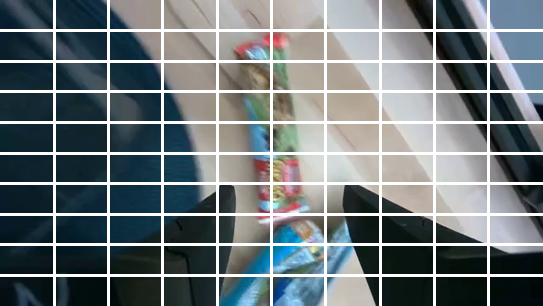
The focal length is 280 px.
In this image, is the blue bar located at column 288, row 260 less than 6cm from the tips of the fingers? no
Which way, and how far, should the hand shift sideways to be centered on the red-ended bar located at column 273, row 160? 0.8cm left
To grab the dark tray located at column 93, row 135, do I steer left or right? left
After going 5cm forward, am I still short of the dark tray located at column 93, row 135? yes
